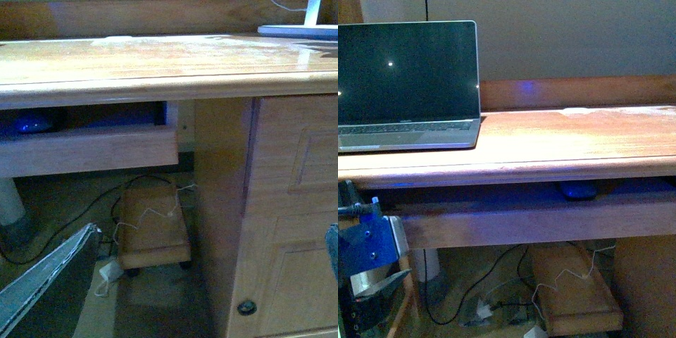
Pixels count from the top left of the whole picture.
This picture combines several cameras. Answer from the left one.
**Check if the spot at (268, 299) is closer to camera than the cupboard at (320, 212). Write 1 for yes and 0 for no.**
0

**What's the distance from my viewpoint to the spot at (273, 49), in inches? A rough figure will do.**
20 in

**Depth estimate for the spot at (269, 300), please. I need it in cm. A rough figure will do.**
57 cm

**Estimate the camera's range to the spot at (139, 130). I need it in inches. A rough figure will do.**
14 in

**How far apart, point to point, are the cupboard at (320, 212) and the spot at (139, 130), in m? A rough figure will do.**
0.33 m

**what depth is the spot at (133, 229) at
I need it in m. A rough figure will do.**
0.98 m

